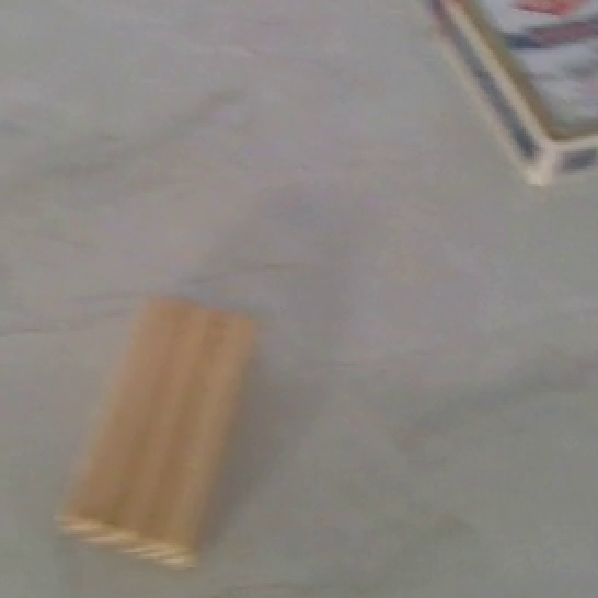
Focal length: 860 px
Query: How wide is the wooden block, so I know how far to open the claw? [millimeters]
Result: 30 millimeters
Query: the card deck or the wooden block nearer to camera
Result: the wooden block
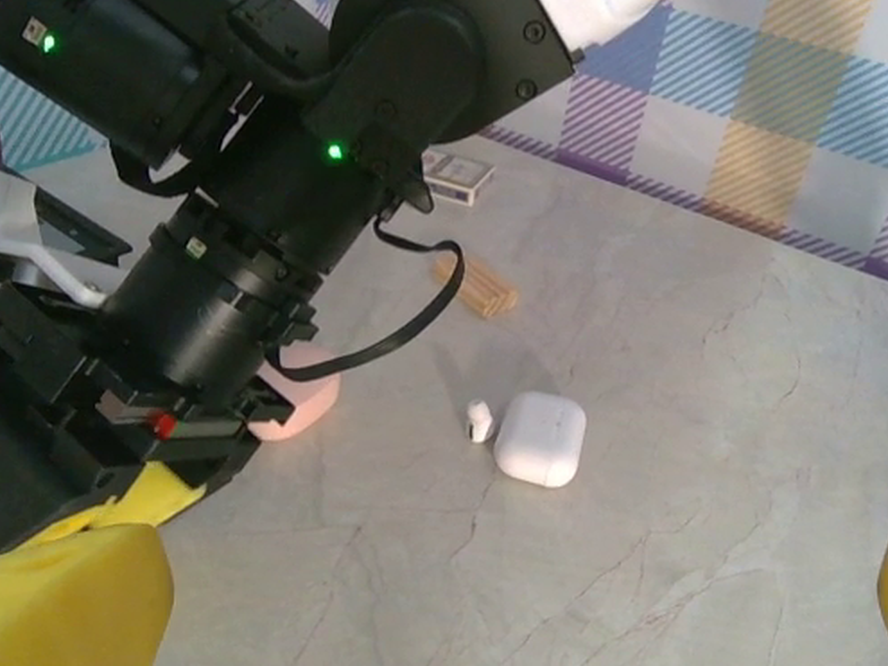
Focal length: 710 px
Query: How wide is the white case, so I know how far to open the claw? [millimeters]
Result: 44 millimeters
Query: the white case or the bench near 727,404 nearer to camera
Result: the white case
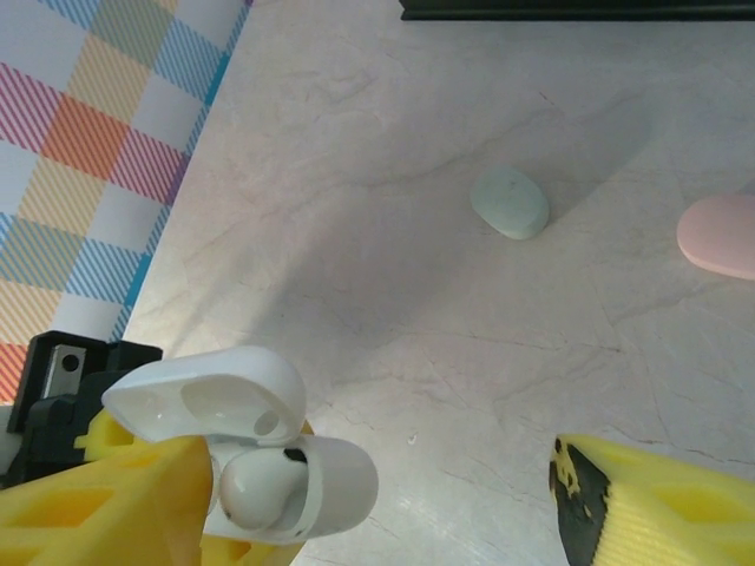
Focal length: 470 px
Query: How wide is the mint green case near 509,204, so I know how far to open the claw? [millimeters]
Result: 42 millimeters
Query: the mint green case near 509,204 or the pink case near 720,237 nearer to camera
Result: the pink case
